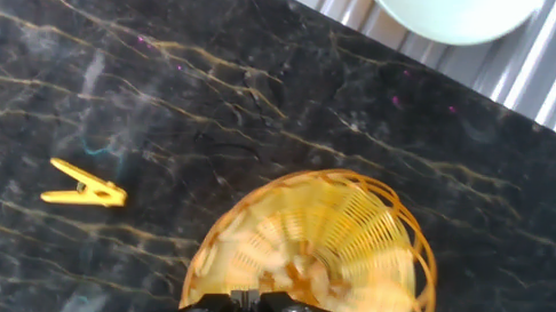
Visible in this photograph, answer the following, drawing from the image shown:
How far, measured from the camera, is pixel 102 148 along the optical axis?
1.224ft

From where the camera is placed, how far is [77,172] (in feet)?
1.196

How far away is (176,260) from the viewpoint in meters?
0.408

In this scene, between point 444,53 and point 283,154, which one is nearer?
point 283,154

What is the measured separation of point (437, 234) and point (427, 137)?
0.299ft

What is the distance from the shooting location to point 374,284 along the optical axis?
44.7 cm

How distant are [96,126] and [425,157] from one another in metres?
0.274

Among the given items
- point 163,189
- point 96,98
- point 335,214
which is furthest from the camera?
point 335,214

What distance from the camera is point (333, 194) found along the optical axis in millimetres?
412

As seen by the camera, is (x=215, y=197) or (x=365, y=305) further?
(x=365, y=305)

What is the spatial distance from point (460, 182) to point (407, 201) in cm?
5.3

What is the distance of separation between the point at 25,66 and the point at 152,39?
0.088 meters

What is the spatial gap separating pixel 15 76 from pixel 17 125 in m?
0.034

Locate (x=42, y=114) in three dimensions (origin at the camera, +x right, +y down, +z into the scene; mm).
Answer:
(-165, -29, 357)

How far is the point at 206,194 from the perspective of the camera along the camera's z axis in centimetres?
40.4

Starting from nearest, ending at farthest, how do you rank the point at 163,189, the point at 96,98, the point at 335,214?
the point at 96,98, the point at 163,189, the point at 335,214

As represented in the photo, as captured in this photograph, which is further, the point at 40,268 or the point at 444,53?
the point at 444,53

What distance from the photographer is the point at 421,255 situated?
43.6 centimetres

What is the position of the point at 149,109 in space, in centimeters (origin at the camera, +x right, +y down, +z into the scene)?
(-9.5, -3.5, 37.7)

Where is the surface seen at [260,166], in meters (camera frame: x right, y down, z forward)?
(-0.014, 0.008, 0.413)

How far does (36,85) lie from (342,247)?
26.8cm

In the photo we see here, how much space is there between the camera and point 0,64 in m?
0.343

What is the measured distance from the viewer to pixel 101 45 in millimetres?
359
